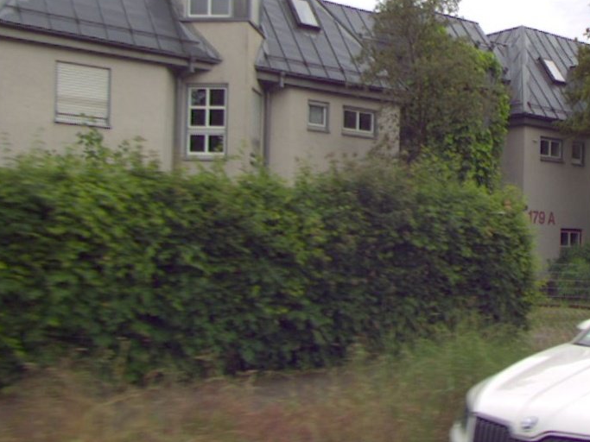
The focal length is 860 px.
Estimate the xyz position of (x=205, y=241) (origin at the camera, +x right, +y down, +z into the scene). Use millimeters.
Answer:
(-890, 202, 8944)

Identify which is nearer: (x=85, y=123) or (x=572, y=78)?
(x=85, y=123)

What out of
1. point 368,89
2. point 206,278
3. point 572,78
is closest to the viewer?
point 206,278

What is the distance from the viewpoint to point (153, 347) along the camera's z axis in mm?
8623

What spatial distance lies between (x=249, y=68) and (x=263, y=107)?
1.51 metres

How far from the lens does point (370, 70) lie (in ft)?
65.6

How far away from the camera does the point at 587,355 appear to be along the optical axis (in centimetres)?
468

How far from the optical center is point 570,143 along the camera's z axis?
28072 mm

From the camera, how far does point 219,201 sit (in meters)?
9.07

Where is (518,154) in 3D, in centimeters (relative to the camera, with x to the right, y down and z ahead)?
(724, -208, 2716)

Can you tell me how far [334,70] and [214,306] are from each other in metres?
14.6

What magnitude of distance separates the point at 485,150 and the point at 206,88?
315 inches

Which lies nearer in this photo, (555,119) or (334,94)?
(334,94)

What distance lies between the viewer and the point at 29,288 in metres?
7.88

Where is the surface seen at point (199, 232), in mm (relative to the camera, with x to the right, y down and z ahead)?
(-937, 120, 8889)

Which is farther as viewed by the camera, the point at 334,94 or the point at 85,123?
the point at 334,94

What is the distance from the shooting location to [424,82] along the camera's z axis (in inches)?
826

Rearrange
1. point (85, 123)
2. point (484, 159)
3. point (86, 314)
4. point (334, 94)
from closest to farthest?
point (86, 314) < point (85, 123) < point (334, 94) < point (484, 159)

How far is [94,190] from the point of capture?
27.8 ft

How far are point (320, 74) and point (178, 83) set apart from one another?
3.76 metres

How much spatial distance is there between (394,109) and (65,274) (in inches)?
674

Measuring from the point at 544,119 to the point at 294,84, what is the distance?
949cm

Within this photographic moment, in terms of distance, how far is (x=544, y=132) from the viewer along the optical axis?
27418 millimetres
